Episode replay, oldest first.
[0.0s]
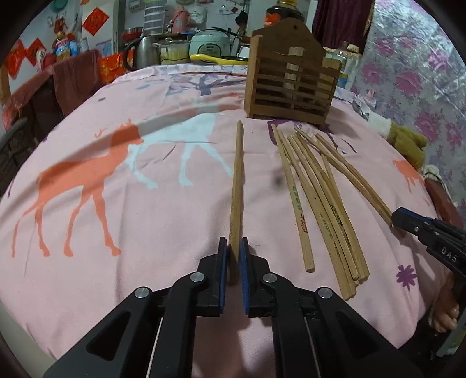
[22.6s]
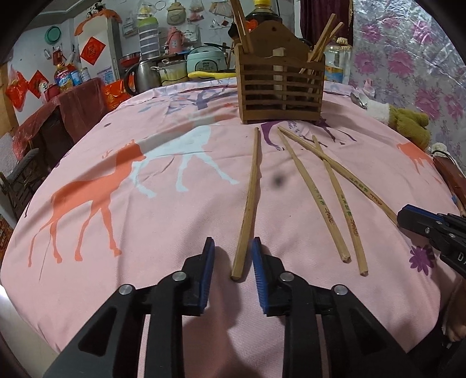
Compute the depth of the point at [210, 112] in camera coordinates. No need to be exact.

That's 32 cm.

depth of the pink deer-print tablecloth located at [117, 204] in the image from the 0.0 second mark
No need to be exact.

The depth is 14 cm.

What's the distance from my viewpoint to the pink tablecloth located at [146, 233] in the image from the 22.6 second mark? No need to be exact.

Depth: 14 cm.

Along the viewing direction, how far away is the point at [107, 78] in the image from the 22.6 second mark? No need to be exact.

I'd say 144 cm.

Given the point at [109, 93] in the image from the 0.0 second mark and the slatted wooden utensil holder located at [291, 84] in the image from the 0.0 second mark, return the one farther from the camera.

The point at [109, 93] in the image from the 0.0 second mark is the farther one.

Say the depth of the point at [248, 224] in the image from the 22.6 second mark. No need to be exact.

It's 14 cm away.

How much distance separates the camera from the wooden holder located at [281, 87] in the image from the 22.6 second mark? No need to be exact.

24 cm.

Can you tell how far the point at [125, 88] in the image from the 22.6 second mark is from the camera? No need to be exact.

It's roughly 72 cm from the lens.

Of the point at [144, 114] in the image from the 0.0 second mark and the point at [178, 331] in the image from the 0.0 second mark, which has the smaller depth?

Pretty sure it's the point at [178, 331] in the image from the 0.0 second mark.

